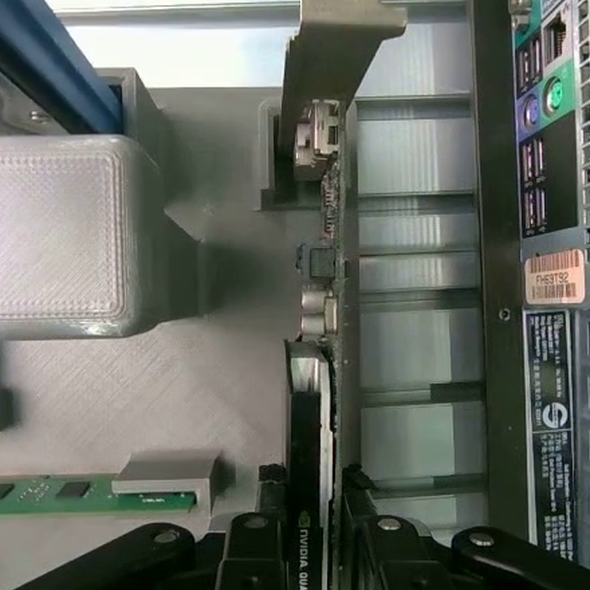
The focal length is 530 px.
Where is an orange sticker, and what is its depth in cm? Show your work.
Position in the image: (557, 276)
Edges: (555, 252), (555, 305)
Apparent size = 305 − 252 = 53 px
Real size ≈ 1.8 cm
Distance = focal length × real size / apparent size = 530 × 1.8 / 53 = 18.0 cm
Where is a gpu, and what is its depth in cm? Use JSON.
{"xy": [310, 393], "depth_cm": 13.6}
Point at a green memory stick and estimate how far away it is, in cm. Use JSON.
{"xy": [35, 495], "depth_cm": 19.9}
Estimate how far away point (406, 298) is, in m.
0.22
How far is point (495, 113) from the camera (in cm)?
20.3
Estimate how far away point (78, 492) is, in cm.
19.9
